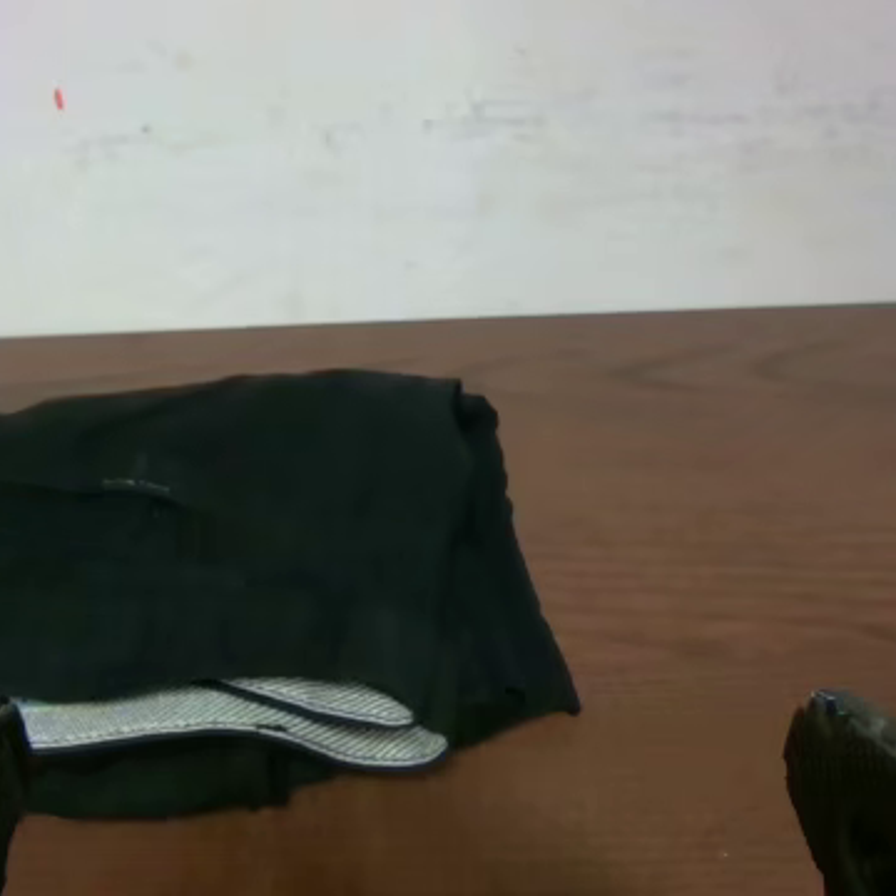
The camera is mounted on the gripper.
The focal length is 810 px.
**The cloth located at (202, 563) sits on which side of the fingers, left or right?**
left

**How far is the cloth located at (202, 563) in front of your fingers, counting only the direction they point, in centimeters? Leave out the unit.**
17.3

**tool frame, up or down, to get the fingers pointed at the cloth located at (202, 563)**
down

